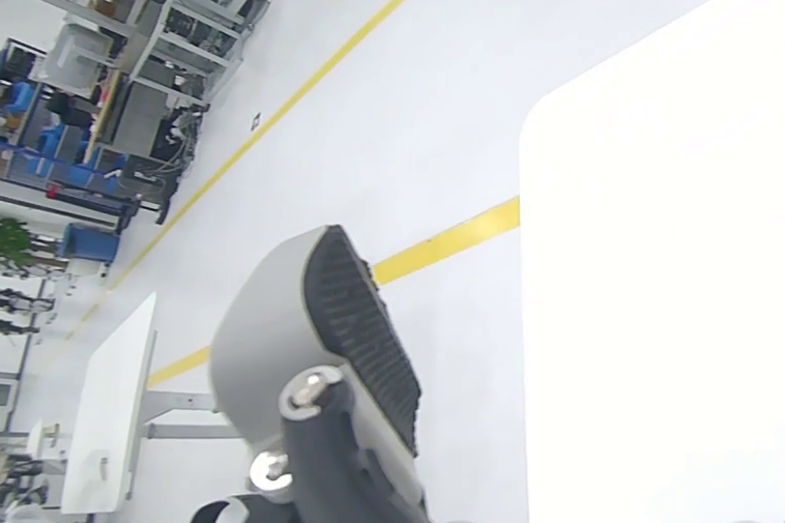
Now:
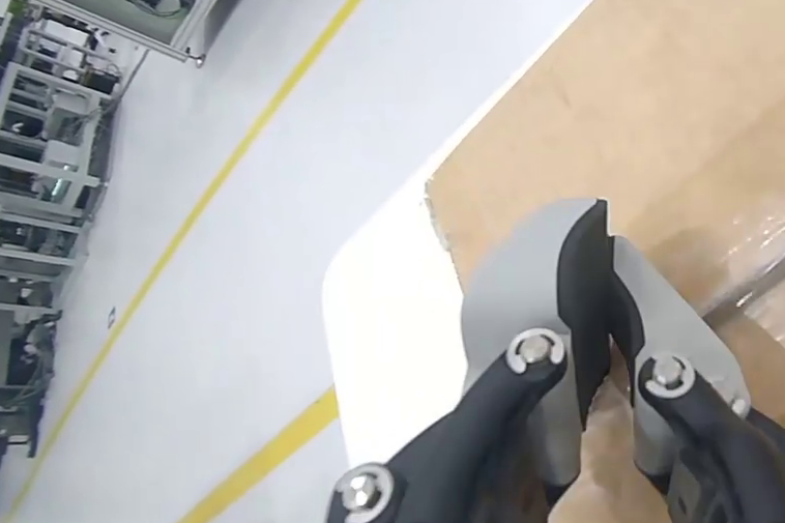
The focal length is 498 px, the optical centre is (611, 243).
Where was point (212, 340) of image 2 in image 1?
[344, 163]
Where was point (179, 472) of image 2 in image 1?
hidden
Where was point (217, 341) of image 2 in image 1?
[348, 165]
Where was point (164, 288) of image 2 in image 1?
[308, 106]
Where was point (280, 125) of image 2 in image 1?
out of view
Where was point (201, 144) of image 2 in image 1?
out of view
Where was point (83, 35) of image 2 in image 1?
out of view
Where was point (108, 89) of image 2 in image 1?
out of view
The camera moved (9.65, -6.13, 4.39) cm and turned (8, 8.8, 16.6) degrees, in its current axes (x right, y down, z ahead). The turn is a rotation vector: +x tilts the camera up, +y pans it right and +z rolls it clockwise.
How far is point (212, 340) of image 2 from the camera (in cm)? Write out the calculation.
Match in image 1: (344, 163)
Lens distortion: too large to triangulate
Depth ≈ 198.7 cm
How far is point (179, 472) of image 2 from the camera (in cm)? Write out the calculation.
Match in image 1: hidden, so can't triangulate
Depth ≈ 191.1 cm
